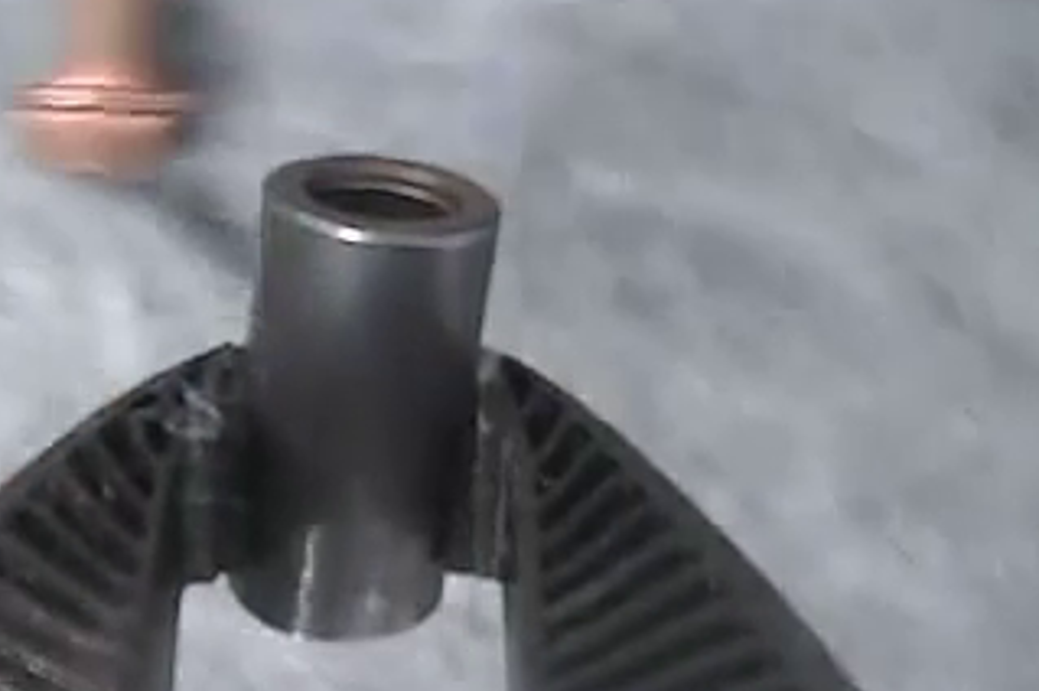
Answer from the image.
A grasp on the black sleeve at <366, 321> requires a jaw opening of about 0.02 metres.
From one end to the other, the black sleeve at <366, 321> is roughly 0.04 metres.
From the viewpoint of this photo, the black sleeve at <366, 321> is 0.11 metres away.
